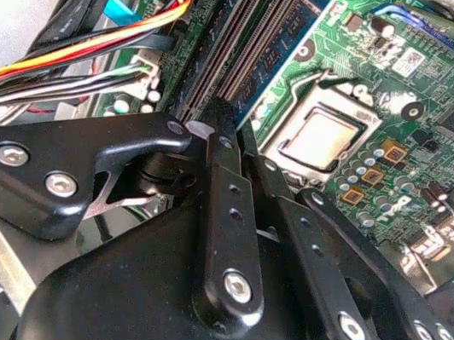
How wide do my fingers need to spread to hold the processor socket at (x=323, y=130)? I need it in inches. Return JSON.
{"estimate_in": 2.1}
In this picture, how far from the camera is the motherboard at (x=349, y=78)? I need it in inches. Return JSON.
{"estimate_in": 6.9}
